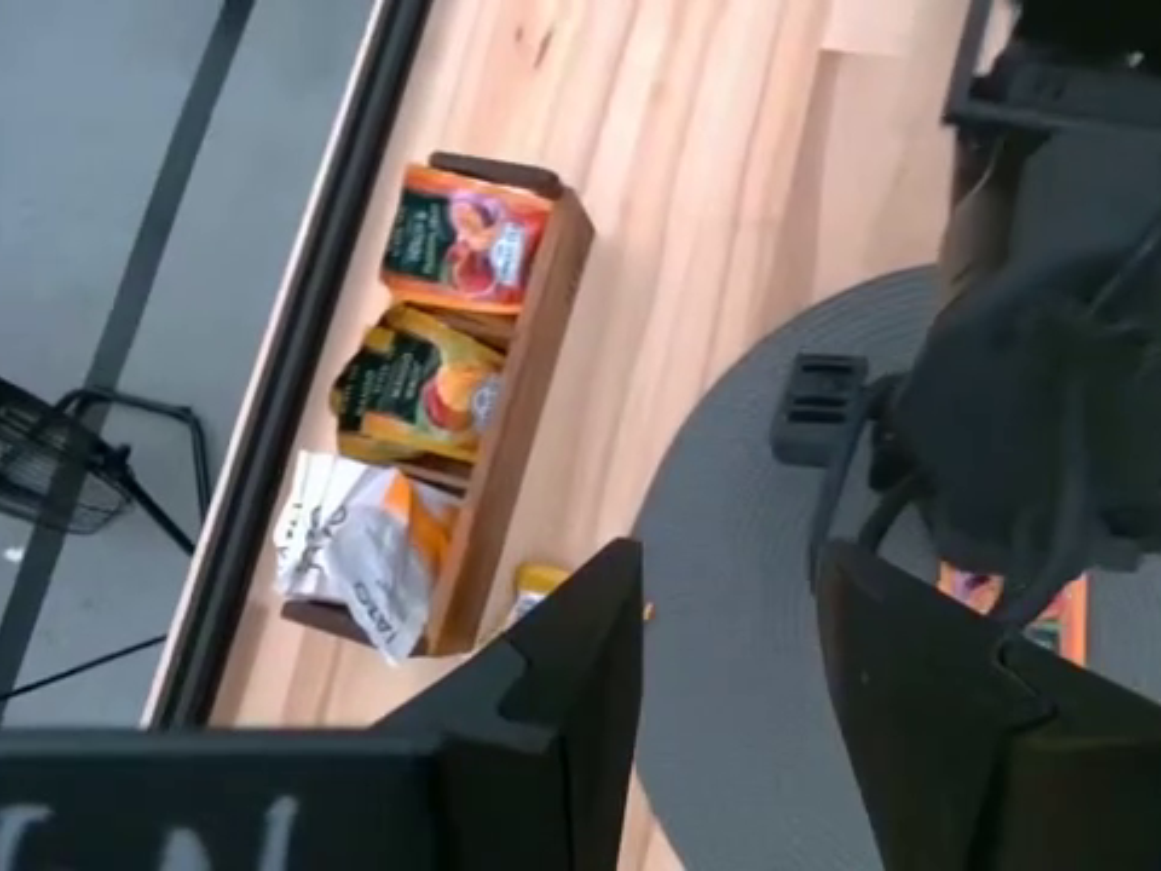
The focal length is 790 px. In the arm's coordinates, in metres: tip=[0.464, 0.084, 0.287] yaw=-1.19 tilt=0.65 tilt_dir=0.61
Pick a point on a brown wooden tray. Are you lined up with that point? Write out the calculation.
Brown wooden tray: pixel (516, 364)
Going straight down, the gripper lands at: (789, 644)
Error right in the picture: about -0.123 m
Error up in the picture: about 0.131 m
Picture right, in the arm's axes = (cos(yaw), sin(yaw)) = (cos(-1.19), sin(-1.19)) = (0.372, -0.928)
Picture up, in the arm's axes = (-sin(yaw), cos(yaw)) = (0.928, 0.372)
Move = error right * picture right + error up * picture up = -0.123 * (0.372, -0.928) + 0.131 * (0.928, 0.372) = (0.076, 0.163) m
Target = tip + move = (0.464, 0.084) + (0.076, 0.163) = (0.540, 0.247) m
Distance to move = sqrt(0.076^2 + 0.163^2) = 0.180 m
Lined up (within 0.02 m)? 0.180 >= 0.02, so no
